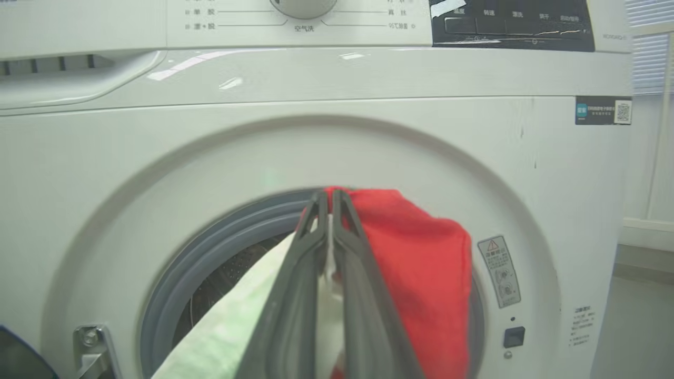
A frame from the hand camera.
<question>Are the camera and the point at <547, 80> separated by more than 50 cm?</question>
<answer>no</answer>
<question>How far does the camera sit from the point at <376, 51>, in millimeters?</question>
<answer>193 mm</answer>
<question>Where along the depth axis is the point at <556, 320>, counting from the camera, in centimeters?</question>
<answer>25.5 cm</answer>
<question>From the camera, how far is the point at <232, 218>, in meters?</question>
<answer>0.217 m</answer>
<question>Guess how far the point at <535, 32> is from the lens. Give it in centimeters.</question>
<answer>20.5 cm</answer>
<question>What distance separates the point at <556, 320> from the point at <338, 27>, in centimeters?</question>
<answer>34.6 cm</answer>
